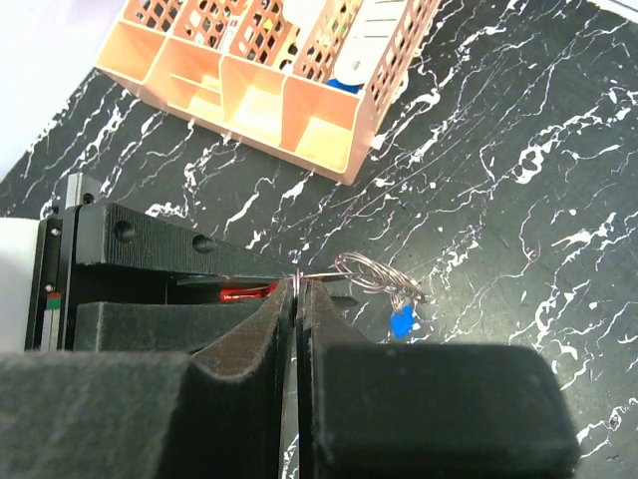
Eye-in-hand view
(1) I need to know which is nearer the camera, pixel (397,116) or pixel (588,295).
Solution: Pixel (588,295)
(2) In this picture, how far from the camera is pixel (528,65)?
Solution: 41.7 centimetres
(3) What's the depth of the blue key at (401,322) in this frame?
Solution: 40.1 centimetres
(4) Looking at this photo, what's the depth of pixel (600,18)?
Solution: 40.7 centimetres
(5) What's the distance to pixel (525,19) from the camera position?
Solution: 42.7 centimetres
(6) depth from camera for pixel (284,165)
Solution: 47.0 centimetres
